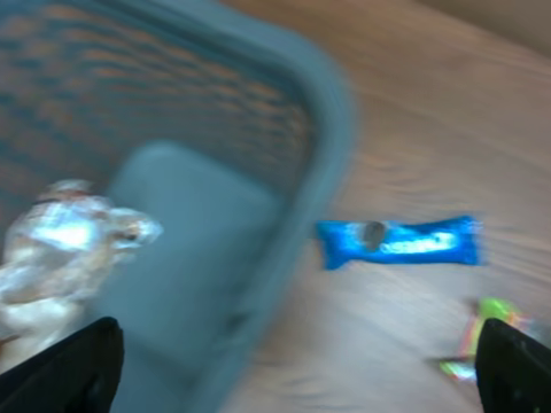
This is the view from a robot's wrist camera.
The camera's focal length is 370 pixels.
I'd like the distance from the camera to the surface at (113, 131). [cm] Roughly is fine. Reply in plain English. The camera is separated from the surface at (113, 131) by 43 centimetres.
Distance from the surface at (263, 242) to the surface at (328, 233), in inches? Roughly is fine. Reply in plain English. The segment joining the surface at (328, 233) and the surface at (263, 242) has a length of 3 inches.
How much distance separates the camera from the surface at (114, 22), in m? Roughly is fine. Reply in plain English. Along the camera's viewing axis, the surface at (114, 22) is 0.28 metres out.
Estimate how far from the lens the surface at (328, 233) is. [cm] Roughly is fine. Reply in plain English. Relative to the camera, the surface at (328, 233) sits at a depth of 44 centimetres.
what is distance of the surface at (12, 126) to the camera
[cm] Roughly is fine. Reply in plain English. The surface at (12, 126) appears at a camera distance of 33 centimetres.
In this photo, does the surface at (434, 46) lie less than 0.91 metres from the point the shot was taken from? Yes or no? Yes.
